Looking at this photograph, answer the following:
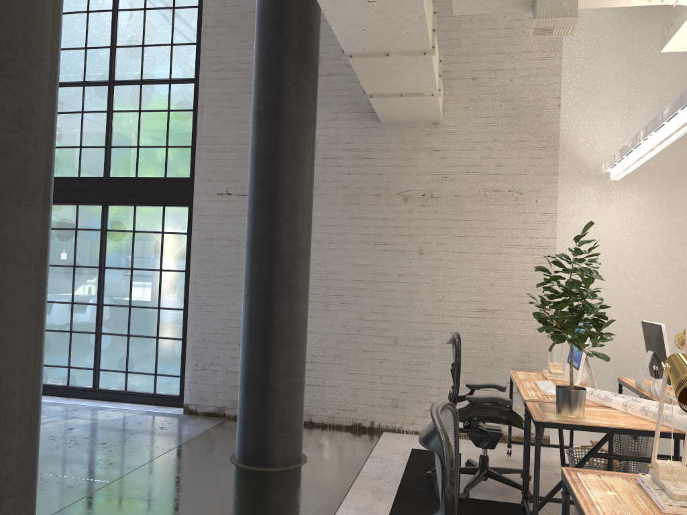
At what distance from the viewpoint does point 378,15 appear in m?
3.50

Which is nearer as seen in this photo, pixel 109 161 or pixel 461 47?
pixel 461 47

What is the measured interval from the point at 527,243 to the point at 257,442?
9.83 ft

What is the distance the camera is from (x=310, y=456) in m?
4.83

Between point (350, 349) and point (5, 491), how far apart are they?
429 centimetres

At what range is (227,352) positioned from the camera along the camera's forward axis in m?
6.09

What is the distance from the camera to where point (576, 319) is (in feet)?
10.8

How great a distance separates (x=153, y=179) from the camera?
6.61 meters

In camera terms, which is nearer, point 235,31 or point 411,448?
point 411,448

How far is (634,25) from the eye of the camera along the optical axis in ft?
17.7

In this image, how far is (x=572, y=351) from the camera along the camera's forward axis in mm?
3295

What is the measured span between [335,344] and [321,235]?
1085 millimetres

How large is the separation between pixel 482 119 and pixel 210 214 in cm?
288

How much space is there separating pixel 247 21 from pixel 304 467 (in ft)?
14.6

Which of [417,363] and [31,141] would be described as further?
[417,363]

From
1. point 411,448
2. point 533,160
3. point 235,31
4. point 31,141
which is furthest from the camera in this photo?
point 235,31

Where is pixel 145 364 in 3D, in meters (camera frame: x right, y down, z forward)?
(-2.21, 1.09, 6.62)

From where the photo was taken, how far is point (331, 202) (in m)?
5.92

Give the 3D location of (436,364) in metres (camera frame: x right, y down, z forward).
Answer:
(0.88, 0.93, 5.65)

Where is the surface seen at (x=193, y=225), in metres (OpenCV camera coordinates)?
(-1.57, -0.43, 6.21)

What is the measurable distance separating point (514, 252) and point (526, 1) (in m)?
2.58

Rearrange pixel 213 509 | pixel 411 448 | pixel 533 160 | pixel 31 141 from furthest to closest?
pixel 533 160, pixel 411 448, pixel 213 509, pixel 31 141

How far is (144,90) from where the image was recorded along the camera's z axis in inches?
265
